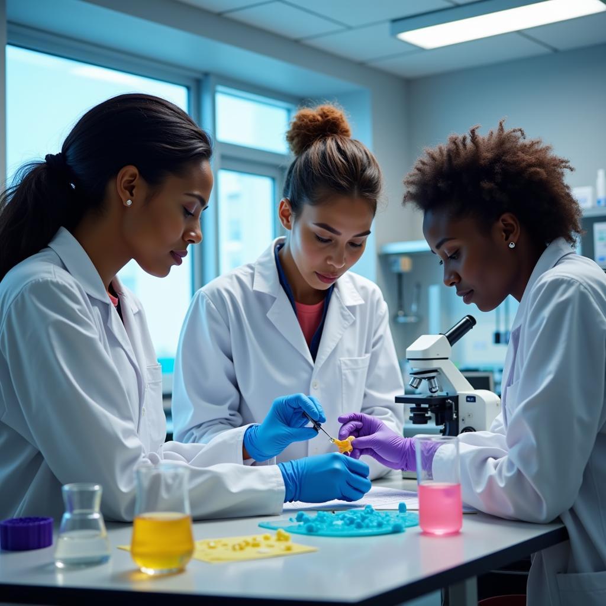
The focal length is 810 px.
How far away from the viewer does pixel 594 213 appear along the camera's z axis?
4355 mm

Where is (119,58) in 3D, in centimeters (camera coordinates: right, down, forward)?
(-96, -128, 421)

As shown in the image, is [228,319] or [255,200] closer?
[228,319]

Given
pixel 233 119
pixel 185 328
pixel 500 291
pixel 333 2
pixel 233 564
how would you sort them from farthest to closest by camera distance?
pixel 233 119 → pixel 333 2 → pixel 185 328 → pixel 500 291 → pixel 233 564

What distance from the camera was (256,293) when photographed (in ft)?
7.66

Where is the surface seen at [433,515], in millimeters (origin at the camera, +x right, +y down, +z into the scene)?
(216, 352, 1334)

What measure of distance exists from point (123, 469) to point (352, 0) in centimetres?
313

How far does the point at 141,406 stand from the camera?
1688mm

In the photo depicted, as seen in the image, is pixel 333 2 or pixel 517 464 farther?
pixel 333 2

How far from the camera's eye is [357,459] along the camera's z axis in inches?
72.2

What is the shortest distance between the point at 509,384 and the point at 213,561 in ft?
2.52

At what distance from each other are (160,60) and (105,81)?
1.15 ft

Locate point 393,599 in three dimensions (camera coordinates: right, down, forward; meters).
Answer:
(0.11, 0.38, 1.02)

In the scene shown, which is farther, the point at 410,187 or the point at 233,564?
the point at 410,187

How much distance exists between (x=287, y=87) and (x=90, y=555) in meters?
4.23

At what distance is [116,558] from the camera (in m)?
1.20

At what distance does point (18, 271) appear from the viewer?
1450 millimetres

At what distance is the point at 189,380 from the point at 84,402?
809 mm

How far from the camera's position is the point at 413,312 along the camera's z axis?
5305 mm

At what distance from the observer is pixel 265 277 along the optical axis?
237cm

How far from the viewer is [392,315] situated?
536cm

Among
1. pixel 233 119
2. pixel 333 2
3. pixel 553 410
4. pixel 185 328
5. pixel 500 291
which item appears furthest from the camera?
pixel 233 119

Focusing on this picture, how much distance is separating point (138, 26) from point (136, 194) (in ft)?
8.06
